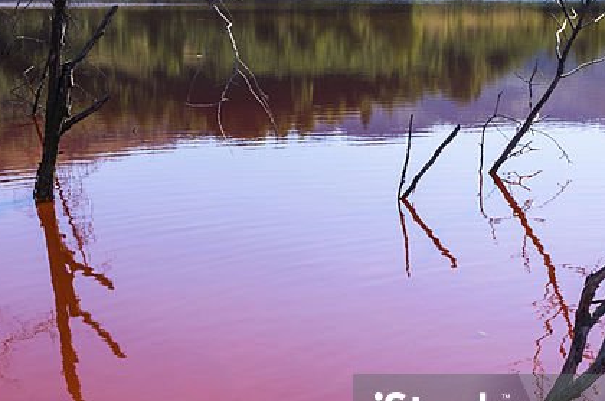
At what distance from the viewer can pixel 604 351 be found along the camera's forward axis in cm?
620

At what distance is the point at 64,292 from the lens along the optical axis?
9.57 m

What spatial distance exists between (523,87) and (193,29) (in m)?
22.0

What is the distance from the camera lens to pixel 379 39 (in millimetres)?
40312

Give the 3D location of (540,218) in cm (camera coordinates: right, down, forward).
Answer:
(278, 22, 1285)

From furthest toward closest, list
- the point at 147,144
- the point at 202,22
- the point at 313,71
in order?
the point at 202,22
the point at 313,71
the point at 147,144

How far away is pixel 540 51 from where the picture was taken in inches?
1375

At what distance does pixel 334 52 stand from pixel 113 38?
31.5ft

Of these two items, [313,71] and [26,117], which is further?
[313,71]

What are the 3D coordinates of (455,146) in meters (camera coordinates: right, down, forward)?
(2.50, -0.87, 17.97)

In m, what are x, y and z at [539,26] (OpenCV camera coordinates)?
(10.12, -7.42, 47.69)

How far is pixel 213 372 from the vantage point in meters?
7.34

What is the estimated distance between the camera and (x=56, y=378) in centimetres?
738

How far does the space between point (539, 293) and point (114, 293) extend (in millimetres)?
3764

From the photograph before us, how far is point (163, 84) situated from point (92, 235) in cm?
1572

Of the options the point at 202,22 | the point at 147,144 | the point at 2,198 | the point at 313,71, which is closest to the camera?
the point at 2,198

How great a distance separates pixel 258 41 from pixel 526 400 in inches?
1325

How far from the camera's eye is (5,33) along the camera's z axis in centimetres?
3911

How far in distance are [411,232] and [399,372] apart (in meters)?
4.52

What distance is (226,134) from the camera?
61.9 ft

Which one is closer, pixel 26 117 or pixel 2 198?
pixel 2 198

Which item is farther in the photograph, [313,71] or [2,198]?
[313,71]

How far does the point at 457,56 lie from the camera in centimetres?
3353
